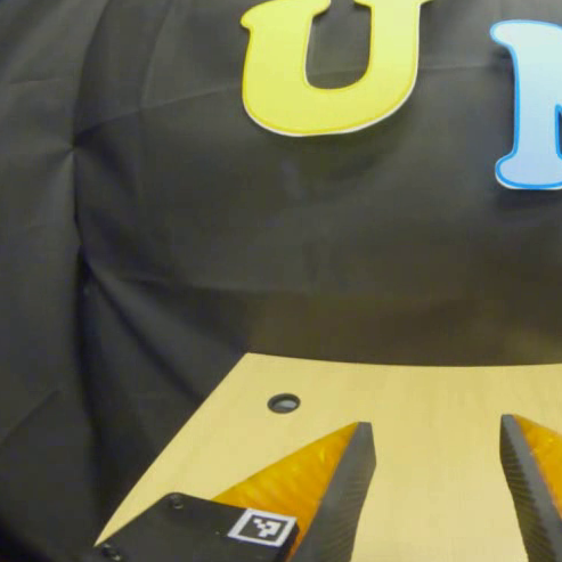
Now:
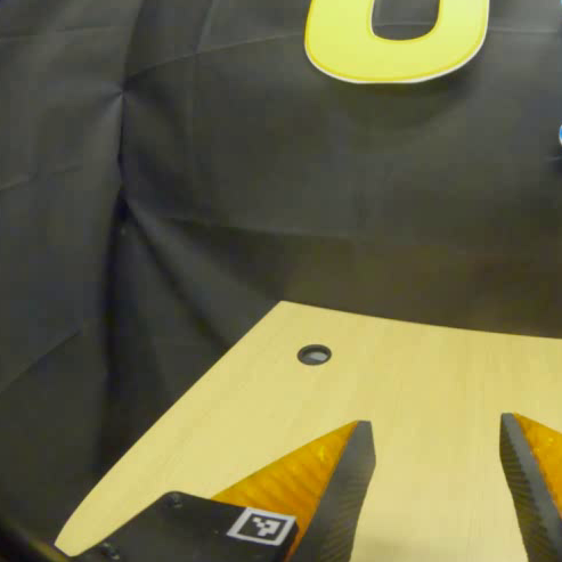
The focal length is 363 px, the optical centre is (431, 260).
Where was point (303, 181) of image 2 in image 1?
[253, 235]
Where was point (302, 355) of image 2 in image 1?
[272, 404]
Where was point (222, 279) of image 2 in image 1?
[187, 335]
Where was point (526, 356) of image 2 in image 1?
[490, 385]
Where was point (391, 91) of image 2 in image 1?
[329, 141]
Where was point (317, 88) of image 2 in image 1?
[260, 140]
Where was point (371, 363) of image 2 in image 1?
[338, 406]
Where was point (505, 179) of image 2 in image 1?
[447, 219]
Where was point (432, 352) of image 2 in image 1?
[398, 391]
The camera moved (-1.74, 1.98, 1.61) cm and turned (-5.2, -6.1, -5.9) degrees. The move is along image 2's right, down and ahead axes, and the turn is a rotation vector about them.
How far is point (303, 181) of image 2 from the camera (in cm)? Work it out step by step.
Match in image 1: (253, 235)
Lens distortion: too large to triangulate
Estimated depth ≈ 55.2 cm
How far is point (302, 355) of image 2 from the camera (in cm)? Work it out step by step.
Match in image 1: (272, 404)
Lens distortion: too large to triangulate
Estimated depth ≈ 52.5 cm
